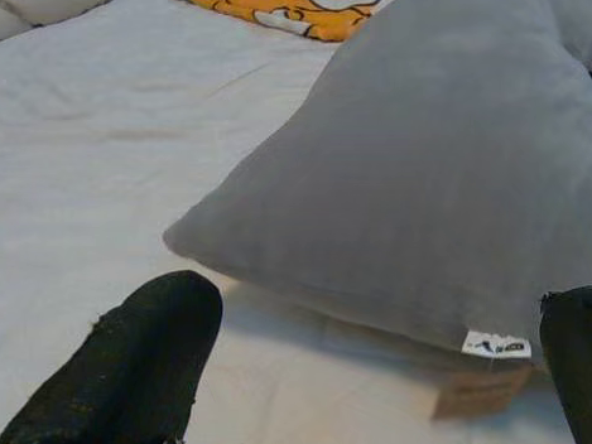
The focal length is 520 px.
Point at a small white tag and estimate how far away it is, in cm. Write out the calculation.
Position in the image: (494, 346)
Edge pixels: (463, 341), (530, 351)
Apparent span = √((530 - 463)² + (351 - 341)²) = 68 px
True span ≈ 2.8 cm
Depth = focal length × true span / apparent span = 520 × 2.8 / 68 = 21.4 cm
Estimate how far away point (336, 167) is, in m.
0.247
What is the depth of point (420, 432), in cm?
27.5
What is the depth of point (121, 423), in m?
0.064
